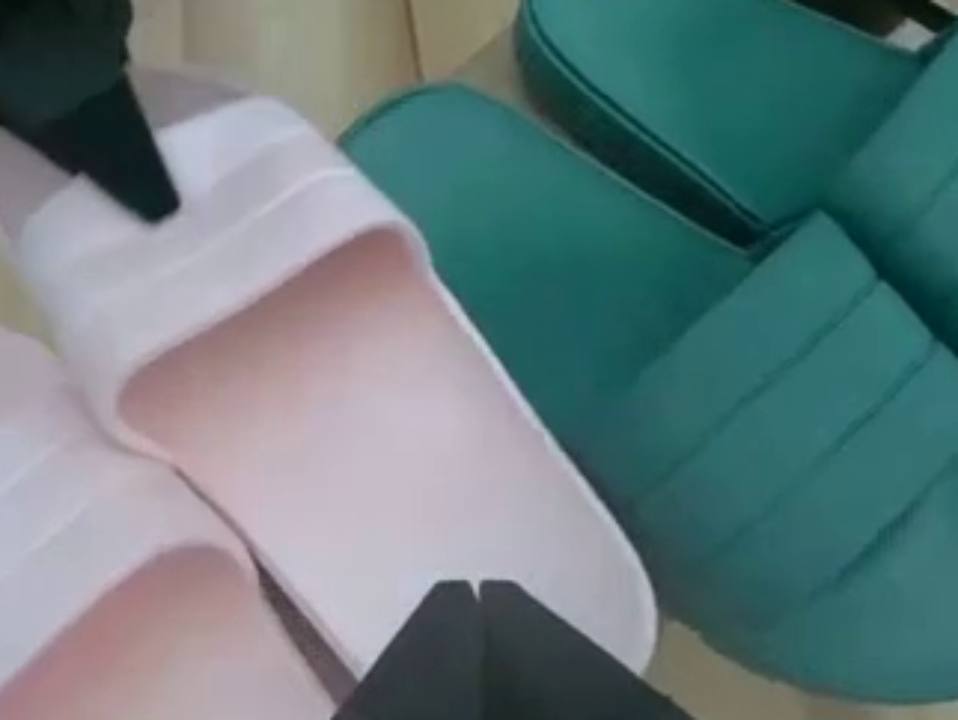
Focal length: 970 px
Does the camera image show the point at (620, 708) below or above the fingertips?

below

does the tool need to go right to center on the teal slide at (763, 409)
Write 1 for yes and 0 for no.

1

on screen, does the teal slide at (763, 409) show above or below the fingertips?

above

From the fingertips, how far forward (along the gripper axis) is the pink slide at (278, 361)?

17.3 cm

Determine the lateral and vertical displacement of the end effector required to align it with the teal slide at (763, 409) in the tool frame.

8.7 cm to the right, then 2.5 cm down

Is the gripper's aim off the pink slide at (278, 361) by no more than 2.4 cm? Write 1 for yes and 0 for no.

0

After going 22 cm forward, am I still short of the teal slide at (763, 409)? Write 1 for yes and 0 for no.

0

